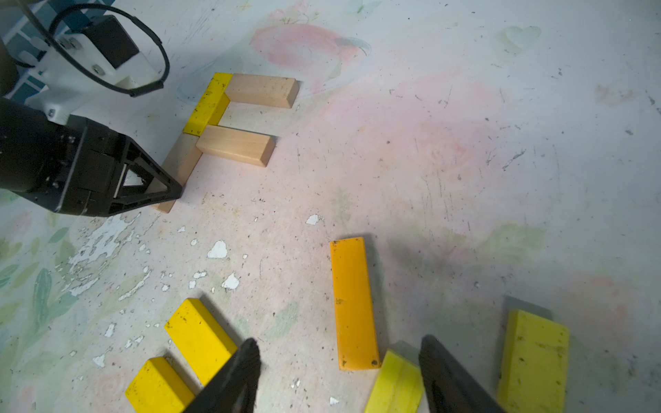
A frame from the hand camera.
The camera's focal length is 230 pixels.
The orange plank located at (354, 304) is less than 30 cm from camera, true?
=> Yes.
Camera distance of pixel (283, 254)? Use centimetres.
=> 22.0 cm.
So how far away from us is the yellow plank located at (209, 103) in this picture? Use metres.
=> 0.291 m.
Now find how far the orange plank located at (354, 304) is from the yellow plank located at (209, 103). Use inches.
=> 11.1 in.
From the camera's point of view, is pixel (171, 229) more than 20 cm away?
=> Yes.
